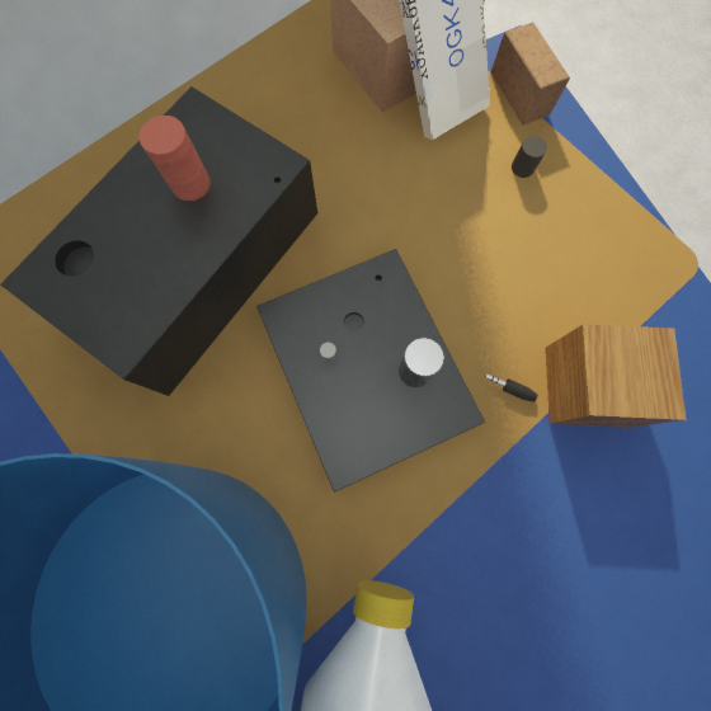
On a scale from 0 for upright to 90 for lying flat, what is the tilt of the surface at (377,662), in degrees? roughly 60°
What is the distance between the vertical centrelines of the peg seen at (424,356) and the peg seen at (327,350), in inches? roughly 2in
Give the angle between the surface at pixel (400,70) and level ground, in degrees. roughly 90°
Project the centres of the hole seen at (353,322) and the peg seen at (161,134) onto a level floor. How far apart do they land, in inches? roughly 5in
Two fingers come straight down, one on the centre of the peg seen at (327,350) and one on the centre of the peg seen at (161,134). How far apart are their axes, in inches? roughly 5in
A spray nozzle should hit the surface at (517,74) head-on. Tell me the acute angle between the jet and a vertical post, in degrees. roughly 90°
